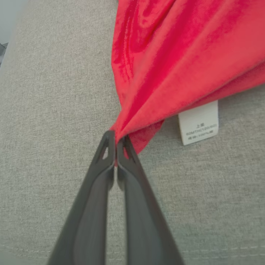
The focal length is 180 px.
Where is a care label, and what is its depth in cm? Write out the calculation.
Pixel: (199, 123)
Edges: (180, 130), (218, 117)
Apparent size = √((218 - 180)² + (130 - 117)²) = 40 px
Real size ≈ 2.8 cm
Distance = focal length × real size / apparent size = 180 × 2.8 / 40 = 12.6 cm
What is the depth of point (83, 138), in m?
0.17
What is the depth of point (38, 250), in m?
0.16
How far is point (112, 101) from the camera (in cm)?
17.0
